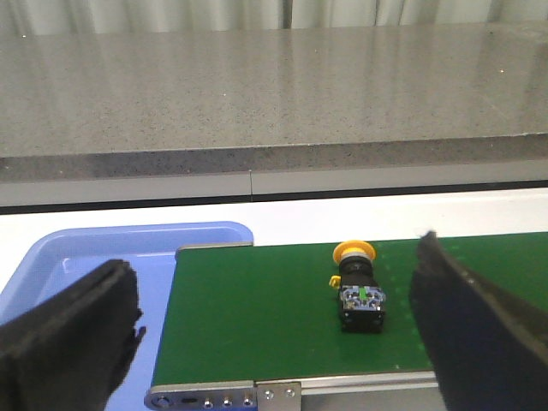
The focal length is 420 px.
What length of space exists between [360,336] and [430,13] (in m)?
1.04

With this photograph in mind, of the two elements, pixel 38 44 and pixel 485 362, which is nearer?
pixel 485 362

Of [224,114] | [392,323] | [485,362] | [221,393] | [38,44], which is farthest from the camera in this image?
[38,44]

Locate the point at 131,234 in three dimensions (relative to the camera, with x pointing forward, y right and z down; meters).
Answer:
(0.514, -0.175, 0.058)

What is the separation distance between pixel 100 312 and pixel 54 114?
666 mm

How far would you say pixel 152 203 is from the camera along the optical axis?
0.62 m

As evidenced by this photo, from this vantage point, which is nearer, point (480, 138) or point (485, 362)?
point (485, 362)

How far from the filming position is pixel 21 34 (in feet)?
3.61

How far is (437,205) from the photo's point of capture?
0.60 m

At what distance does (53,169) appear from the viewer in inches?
22.31

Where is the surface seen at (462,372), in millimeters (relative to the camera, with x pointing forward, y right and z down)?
(86, 38, 38)

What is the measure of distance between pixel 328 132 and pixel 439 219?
0.636 feet

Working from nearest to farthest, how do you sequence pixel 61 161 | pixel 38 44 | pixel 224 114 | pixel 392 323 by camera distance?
pixel 392 323 < pixel 61 161 < pixel 224 114 < pixel 38 44

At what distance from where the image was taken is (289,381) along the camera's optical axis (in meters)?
0.31

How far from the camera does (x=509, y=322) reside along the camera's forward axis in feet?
0.24

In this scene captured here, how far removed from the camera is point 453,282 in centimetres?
8.9

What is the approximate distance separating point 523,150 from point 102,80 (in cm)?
71.1

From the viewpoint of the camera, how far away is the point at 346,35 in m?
1.04

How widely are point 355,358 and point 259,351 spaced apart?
0.245 feet

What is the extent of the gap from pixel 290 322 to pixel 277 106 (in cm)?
40.3

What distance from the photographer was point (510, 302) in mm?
78

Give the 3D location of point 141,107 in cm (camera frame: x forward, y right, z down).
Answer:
(68.4, -21.6, -12.8)

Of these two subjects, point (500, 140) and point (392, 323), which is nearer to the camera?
point (392, 323)
